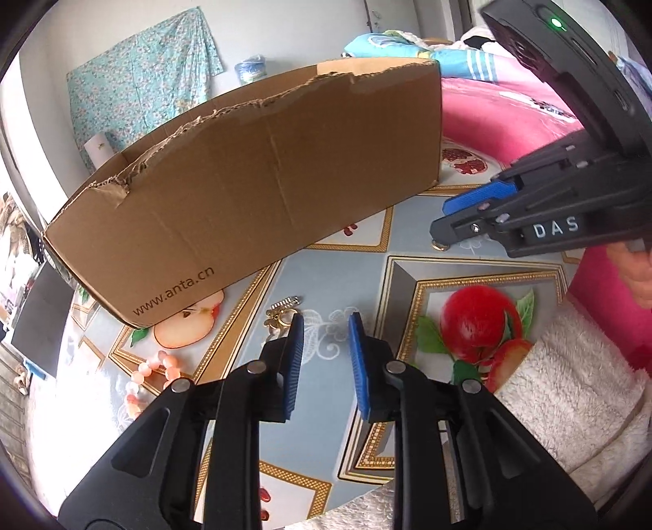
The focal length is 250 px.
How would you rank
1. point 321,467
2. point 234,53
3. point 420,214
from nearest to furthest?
point 321,467 < point 420,214 < point 234,53

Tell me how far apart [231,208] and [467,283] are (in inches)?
5.70

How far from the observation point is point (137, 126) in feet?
4.236

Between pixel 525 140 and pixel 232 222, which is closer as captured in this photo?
pixel 232 222

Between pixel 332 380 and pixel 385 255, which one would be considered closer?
pixel 332 380

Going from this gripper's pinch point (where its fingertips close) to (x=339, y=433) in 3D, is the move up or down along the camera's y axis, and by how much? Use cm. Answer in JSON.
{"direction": "down", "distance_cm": 4.4}

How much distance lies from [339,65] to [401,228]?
198mm

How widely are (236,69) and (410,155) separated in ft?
6.659

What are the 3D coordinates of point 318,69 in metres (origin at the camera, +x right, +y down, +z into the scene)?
(-0.012, -0.245, 0.255)

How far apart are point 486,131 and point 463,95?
0.339 ft

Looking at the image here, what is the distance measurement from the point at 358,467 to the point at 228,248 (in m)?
0.143

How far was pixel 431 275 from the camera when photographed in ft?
0.463

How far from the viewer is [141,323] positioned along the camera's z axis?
15.1cm

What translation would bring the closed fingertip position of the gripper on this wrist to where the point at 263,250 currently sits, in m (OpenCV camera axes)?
(-0.043, -0.041, 0.035)

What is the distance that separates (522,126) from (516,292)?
0.820ft

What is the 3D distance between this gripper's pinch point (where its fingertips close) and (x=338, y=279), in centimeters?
3.4

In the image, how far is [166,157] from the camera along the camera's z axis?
0.324 ft

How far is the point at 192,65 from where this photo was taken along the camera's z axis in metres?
1.265

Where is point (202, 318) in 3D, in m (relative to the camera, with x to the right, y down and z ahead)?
(-0.088, 0.041, 0.156)

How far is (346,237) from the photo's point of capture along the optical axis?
178 mm

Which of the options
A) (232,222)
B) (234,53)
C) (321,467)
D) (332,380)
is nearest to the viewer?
(321,467)

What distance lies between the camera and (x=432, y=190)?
0.633 ft

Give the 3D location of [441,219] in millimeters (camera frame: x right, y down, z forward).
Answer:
(70, -24, 140)

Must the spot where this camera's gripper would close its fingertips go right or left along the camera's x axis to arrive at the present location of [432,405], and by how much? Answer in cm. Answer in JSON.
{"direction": "right", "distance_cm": 3.0}

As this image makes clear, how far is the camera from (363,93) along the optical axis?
0.123 meters

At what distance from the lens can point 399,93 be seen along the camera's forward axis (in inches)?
5.11
